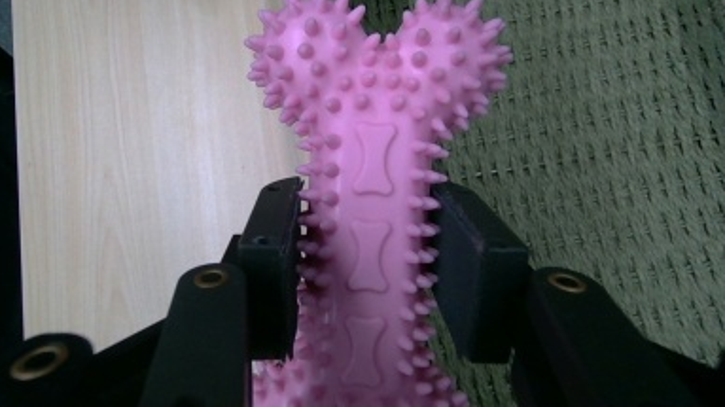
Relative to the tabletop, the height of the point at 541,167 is 0.0 cm.
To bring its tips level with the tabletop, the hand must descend 16.3 cm.
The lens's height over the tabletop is 27.6 cm.
